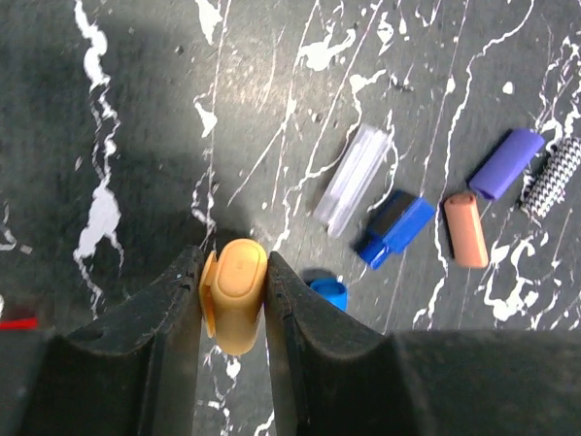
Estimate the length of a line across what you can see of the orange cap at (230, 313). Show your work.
Real span ≈ 3.7 cm
Endpoints: (227, 354), (237, 239)
Apparent span = sqrt((237 - 227)^2 + (354 - 239)^2) = 115 px
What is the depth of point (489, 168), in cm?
17.1
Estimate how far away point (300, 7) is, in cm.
14.5
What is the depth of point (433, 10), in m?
0.154
